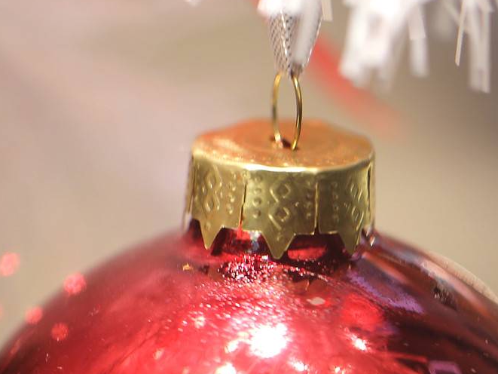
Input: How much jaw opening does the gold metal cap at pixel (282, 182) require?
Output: 1.9 centimetres
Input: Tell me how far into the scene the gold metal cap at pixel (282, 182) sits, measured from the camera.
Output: 20.8 centimetres
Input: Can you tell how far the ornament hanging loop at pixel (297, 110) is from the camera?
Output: 21.5 centimetres
